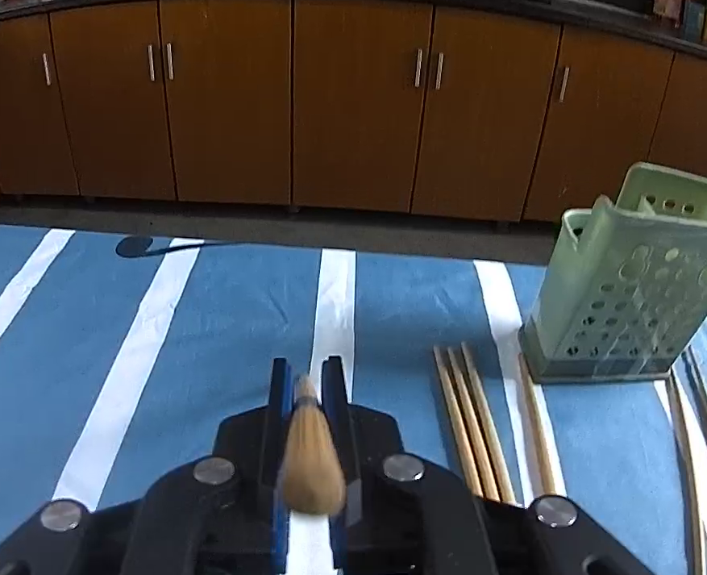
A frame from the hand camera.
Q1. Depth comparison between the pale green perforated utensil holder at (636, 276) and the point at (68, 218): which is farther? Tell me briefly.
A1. Looks like the point at (68, 218).

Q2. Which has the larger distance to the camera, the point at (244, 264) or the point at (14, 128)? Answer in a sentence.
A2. It would be the point at (14, 128).

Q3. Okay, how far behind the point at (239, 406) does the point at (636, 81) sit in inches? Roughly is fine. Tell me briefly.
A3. Just about 38 in.

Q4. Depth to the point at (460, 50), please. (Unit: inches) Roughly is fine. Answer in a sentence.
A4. It's about 49 in away.

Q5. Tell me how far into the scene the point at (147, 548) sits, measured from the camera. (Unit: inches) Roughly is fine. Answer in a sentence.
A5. I'd say 2 in.

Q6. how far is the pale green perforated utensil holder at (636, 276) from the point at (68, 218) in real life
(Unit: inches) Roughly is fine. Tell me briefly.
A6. Roughly 69 in in a straight line.

